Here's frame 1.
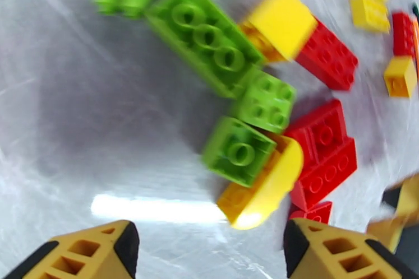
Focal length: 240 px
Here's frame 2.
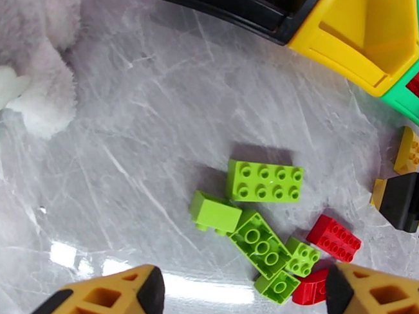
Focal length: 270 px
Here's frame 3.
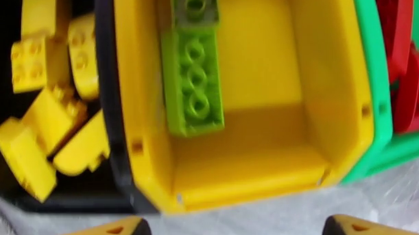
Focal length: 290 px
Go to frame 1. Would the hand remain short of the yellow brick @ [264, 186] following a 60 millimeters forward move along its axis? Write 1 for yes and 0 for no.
0
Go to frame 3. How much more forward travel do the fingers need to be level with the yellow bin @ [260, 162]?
about 87 millimeters
